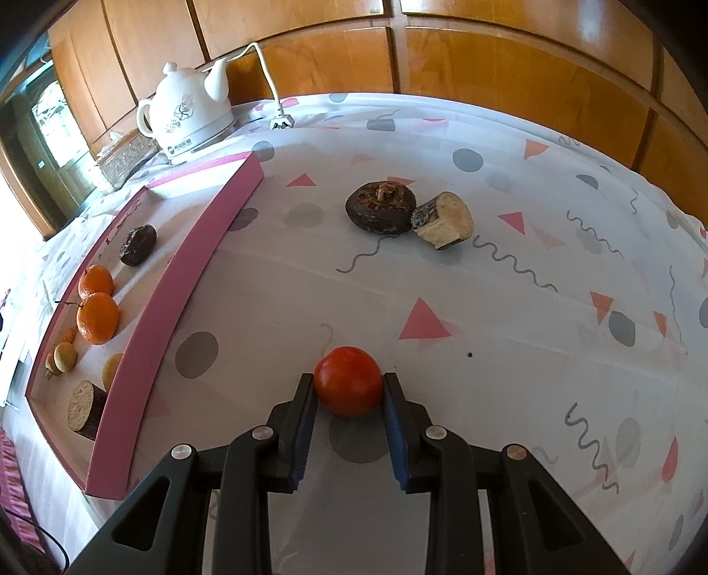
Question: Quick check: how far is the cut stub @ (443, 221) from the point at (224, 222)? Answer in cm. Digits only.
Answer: 16.3

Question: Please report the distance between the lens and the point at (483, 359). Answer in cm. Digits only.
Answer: 12.7

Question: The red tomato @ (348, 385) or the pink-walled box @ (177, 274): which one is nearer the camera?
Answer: red tomato

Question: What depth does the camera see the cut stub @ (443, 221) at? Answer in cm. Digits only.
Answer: 14.8

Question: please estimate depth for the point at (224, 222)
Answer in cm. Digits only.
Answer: 19.5

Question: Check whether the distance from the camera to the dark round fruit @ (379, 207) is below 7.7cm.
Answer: no

